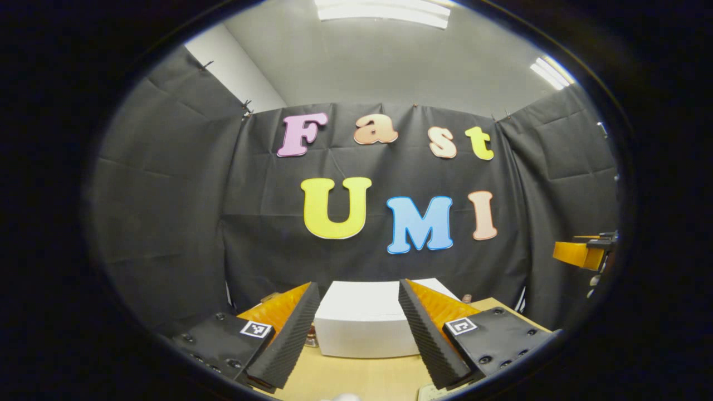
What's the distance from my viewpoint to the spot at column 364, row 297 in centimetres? Around 53.6 centimeters.
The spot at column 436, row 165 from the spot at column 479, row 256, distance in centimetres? Around 64.3 centimeters.
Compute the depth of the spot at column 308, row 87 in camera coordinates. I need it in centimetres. Somewhere near 214.0 centimeters.
